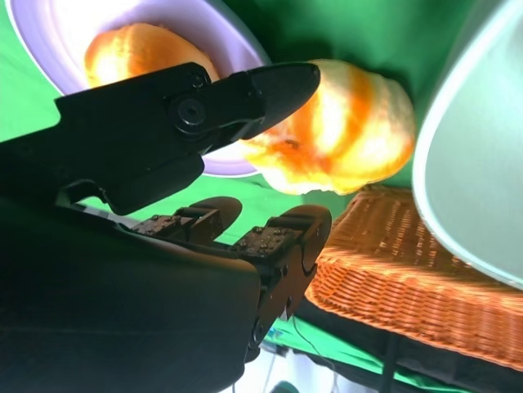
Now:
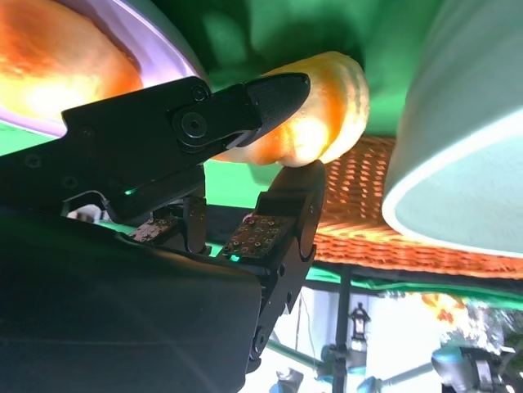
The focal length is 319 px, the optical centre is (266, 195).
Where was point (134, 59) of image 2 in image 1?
hidden
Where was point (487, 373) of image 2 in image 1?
out of view
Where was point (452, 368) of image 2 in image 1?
out of view
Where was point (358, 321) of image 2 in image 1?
out of view
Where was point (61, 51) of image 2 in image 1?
hidden
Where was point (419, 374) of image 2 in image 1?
out of view
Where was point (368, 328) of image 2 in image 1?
out of view
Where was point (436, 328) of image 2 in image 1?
out of view
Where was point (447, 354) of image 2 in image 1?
out of view
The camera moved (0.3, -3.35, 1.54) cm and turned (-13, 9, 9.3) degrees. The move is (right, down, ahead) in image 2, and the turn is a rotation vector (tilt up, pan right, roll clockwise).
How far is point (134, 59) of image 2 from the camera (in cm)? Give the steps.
In image 1: hidden, so can't triangulate
Estimated depth ~ 17.8 cm
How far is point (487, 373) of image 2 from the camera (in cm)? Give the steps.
In image 1: out of view, so can't triangulate
Estimated depth ~ 87.2 cm
